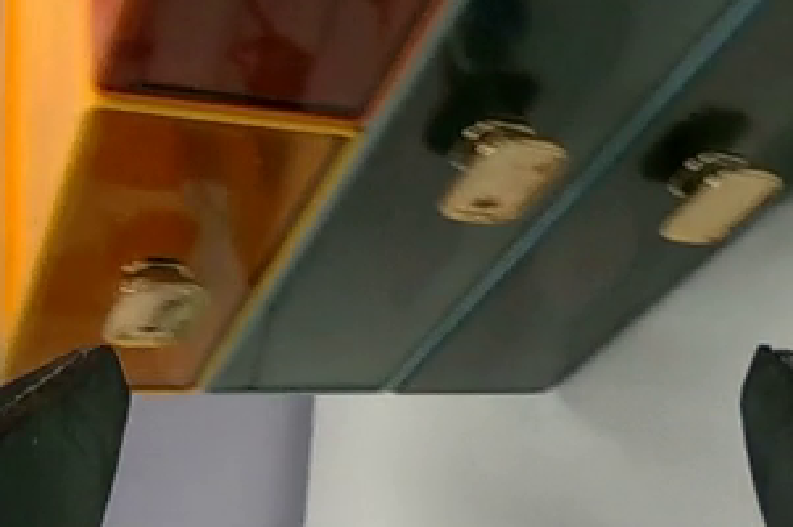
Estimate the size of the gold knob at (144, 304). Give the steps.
True size ≈ 2.9 cm
Endpoints: (111, 304), (206, 304)
Size in the image = 206 − 111 = 95 px
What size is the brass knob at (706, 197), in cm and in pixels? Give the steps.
True size ≈ 3.6 cm
Endpoints: (662, 236), (746, 164)
Size in the image = √((746 − 662)² + (236 − 164)²) = 111 px
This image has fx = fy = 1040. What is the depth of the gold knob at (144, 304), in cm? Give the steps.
Distance = focal length × true size / size in the image = 1040 × 2.9 / 95 = 31.7 cm
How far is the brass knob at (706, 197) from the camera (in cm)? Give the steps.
Distance = focal length × true size / size in the image = 1040 × 3.6 / 111 = 33.7 cm
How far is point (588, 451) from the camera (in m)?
0.444
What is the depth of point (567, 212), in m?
0.341
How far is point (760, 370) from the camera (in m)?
0.142
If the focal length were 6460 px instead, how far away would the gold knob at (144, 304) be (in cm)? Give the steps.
Distance = focal length × true size / size in the image = 6460 × 2.9 / 95 = 197.2 cm
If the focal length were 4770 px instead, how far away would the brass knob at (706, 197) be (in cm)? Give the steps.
Distance = focal length × true size / size in the image = 4770 × 3.6 / 111 = 154.7 cm
